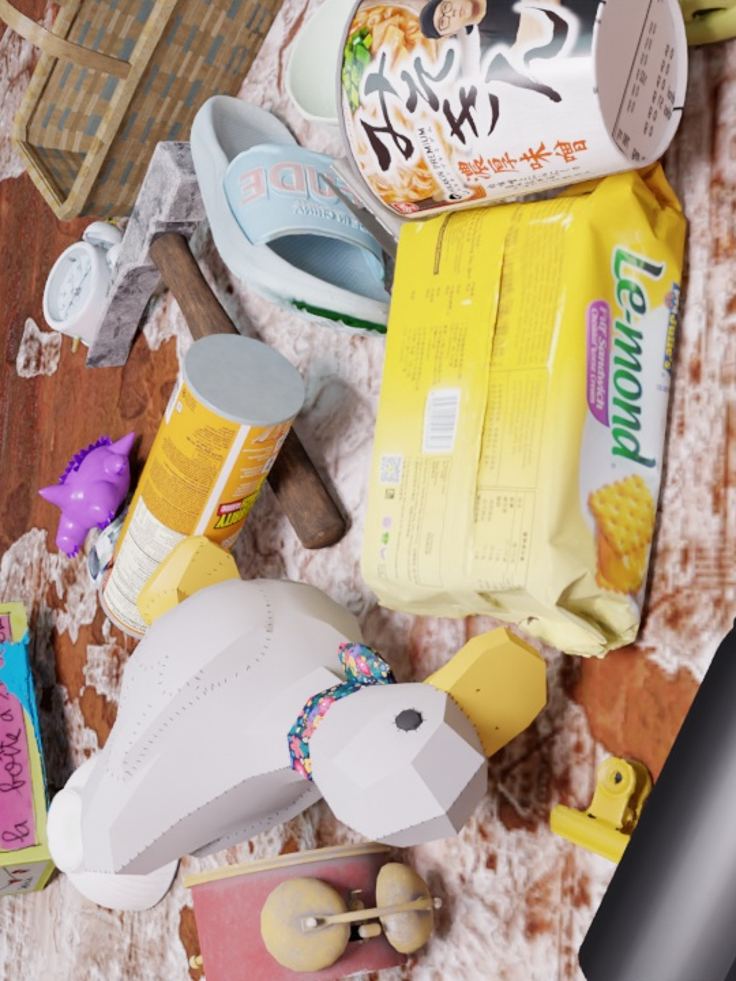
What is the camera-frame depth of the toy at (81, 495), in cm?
97.9
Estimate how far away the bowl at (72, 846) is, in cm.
90.8
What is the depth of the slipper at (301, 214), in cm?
79.1
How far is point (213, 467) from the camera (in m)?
0.763
